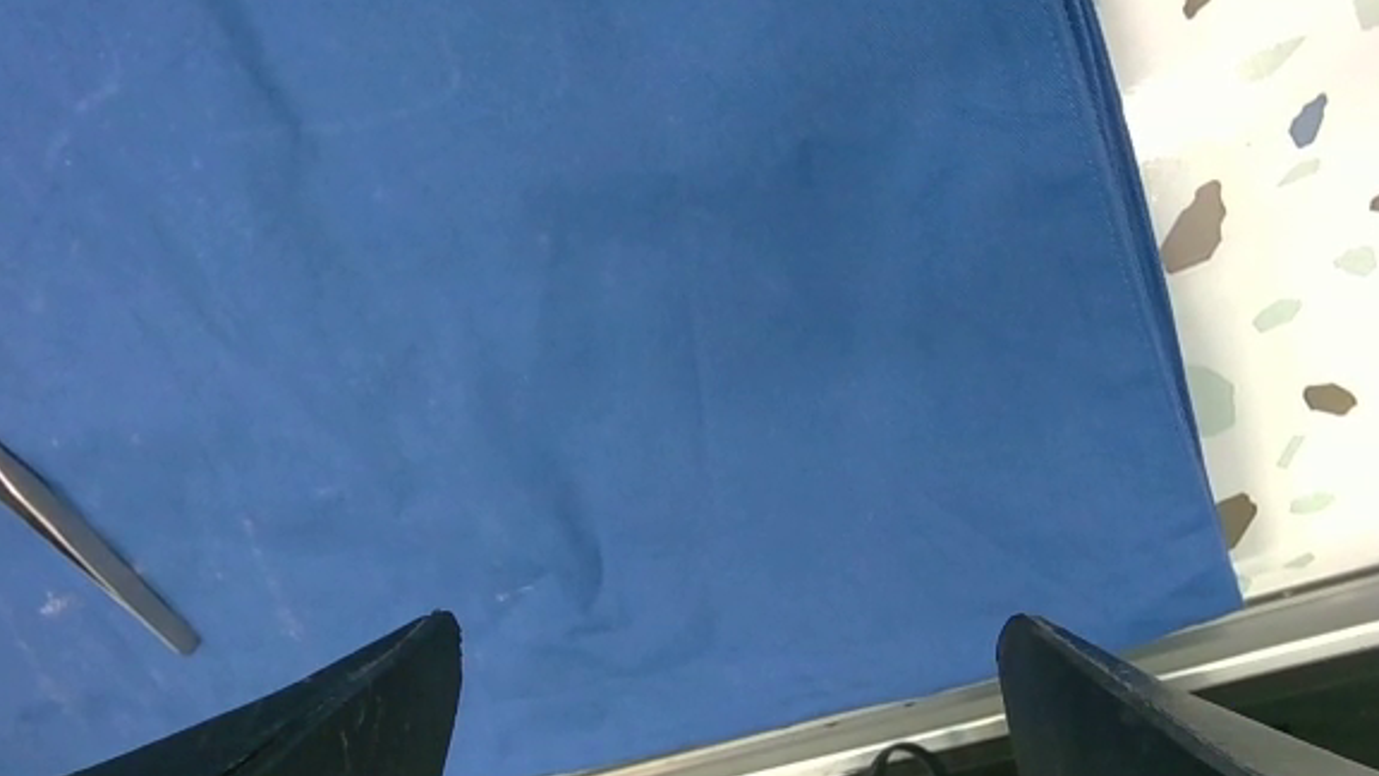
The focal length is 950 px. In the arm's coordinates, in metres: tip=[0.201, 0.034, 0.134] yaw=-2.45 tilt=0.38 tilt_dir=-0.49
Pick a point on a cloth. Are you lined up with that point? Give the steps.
Cloth: pixel (666, 307)
Where the gripper would land: (800, 369)
Error right in the picture: about -0.036 m
Error up in the picture: about 0.015 m
Picture right, in the arm's axes = (cos(yaw), sin(yaw)) = (cos(-2.45), sin(-2.45)) = (-0.770, -0.638)
Picture up, in the arm's axes = (-sin(yaw), cos(yaw)) = (0.638, -0.770)
Move = error right * picture right + error up * picture up = -0.036 * (-0.770, -0.638) + 0.015 * (0.638, -0.770) = (0.037, 0.011) m
Target = tip + move = (0.201, 0.034) + (0.037, 0.011) = (0.238, 0.045) m
Length of the move = sqrt(0.037^2 + 0.011^2) = 0.039 m
Lined up (within 0.02 m)? 0.039 >= 0.02, so no
